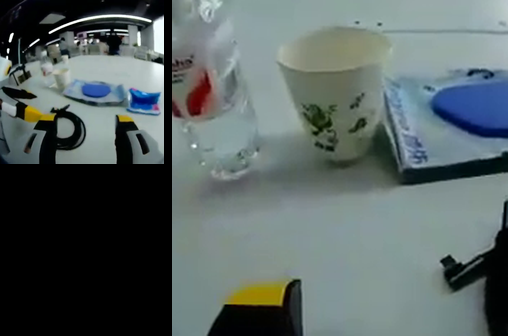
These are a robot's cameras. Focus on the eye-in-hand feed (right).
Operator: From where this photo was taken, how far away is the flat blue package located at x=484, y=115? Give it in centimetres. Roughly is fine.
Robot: 22
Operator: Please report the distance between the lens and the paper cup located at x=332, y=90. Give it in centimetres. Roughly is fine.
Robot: 17
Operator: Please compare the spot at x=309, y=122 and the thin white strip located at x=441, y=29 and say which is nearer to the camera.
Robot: spot at x=309, y=122
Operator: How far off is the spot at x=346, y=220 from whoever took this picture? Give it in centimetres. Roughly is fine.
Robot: 19
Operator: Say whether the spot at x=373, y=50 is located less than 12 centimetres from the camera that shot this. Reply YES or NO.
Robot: NO.
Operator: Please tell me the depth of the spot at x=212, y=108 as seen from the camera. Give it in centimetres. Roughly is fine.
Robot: 18
